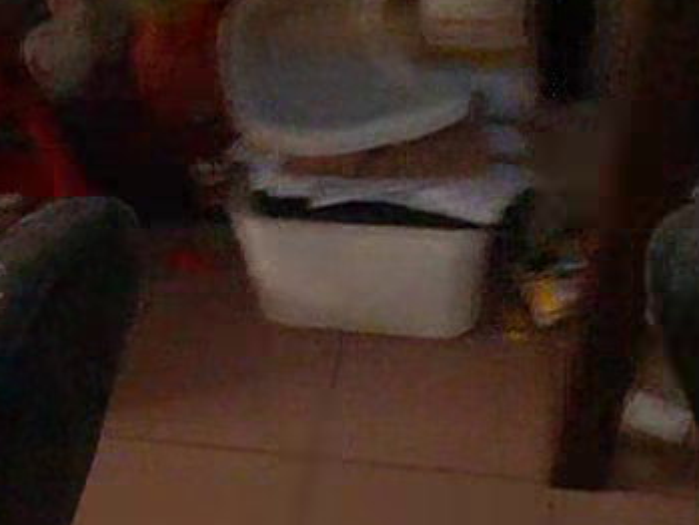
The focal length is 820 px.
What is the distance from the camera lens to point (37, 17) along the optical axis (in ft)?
3.65

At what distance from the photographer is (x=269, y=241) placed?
962 mm

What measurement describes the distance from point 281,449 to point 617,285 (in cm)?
44.8

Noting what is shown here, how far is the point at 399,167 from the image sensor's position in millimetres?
911

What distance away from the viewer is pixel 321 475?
0.92 m

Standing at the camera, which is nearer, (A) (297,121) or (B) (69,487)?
(B) (69,487)

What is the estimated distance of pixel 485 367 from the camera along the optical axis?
100.2cm

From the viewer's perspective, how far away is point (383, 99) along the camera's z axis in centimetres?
95.3

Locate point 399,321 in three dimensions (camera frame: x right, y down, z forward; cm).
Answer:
(6.3, 7.3, 102.9)

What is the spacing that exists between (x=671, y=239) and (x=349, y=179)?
812 mm

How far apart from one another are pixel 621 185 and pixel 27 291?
0.57m

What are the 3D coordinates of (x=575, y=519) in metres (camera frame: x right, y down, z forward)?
(0.233, 0.264, 0.862)

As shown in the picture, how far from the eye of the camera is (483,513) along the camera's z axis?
874 mm

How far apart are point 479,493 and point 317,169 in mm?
393

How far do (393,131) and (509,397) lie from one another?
1.112 ft

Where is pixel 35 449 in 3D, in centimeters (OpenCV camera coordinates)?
(-2.7, 1.6, 7.2)

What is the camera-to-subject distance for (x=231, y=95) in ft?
3.25

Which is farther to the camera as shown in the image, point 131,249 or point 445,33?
point 445,33

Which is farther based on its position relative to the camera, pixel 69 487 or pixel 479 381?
pixel 479 381

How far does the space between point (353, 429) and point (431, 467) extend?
0.332 ft

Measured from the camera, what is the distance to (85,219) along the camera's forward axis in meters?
0.09
